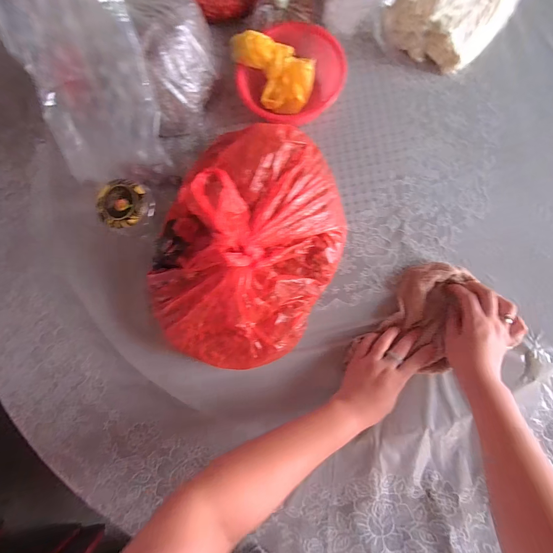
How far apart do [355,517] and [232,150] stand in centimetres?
61.6

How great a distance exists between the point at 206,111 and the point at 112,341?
1.524 ft

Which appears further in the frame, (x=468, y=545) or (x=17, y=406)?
(x=17, y=406)

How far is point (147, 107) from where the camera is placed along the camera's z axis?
432mm

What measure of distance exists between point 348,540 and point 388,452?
160 mm

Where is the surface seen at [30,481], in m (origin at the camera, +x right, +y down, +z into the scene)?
(-1.271, 1.058, 1.463)

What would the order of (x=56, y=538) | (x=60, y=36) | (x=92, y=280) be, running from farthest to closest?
(x=56, y=538), (x=92, y=280), (x=60, y=36)

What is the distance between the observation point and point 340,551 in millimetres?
460

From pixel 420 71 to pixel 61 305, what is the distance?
80.4 cm

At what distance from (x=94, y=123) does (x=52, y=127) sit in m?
0.08

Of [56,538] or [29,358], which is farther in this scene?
[56,538]

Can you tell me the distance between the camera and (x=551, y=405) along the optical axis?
44.6 centimetres

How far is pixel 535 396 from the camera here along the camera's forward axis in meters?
0.44

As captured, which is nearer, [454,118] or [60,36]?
[60,36]

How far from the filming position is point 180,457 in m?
0.50

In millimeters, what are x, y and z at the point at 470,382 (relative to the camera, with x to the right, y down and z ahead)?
(261, 142, 380)

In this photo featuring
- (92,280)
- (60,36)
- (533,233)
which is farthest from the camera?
(92,280)

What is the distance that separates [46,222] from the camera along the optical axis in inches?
22.66

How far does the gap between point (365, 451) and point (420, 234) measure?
0.36m

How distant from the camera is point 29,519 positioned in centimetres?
141.5

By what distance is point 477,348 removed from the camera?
381mm

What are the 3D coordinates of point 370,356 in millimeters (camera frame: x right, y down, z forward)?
(140, 119, 421)

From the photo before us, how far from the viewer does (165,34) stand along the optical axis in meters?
0.43
